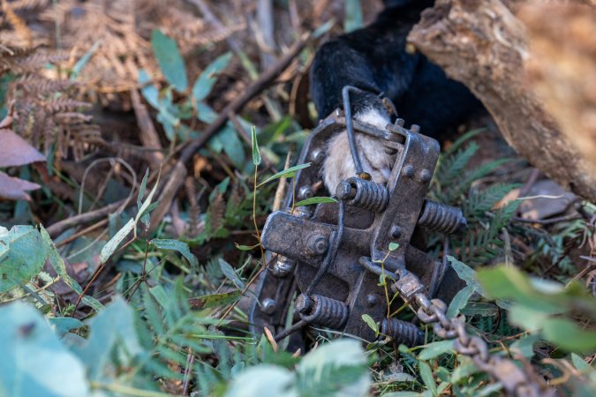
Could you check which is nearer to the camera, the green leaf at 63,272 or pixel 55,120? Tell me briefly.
Pretty sure it's the green leaf at 63,272.
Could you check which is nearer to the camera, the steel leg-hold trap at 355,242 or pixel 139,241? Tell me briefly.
Pretty sure it's the steel leg-hold trap at 355,242.
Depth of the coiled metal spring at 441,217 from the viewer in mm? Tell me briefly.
The camera is 721 millimetres from the coiled metal spring at 441,217.
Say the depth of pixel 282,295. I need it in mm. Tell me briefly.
I'd estimate 754 millimetres.
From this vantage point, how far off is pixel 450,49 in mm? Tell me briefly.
Around 800 millimetres.
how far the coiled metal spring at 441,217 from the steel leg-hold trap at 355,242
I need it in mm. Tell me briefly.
My estimate is 65 millimetres.
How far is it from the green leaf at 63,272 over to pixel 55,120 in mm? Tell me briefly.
253 millimetres
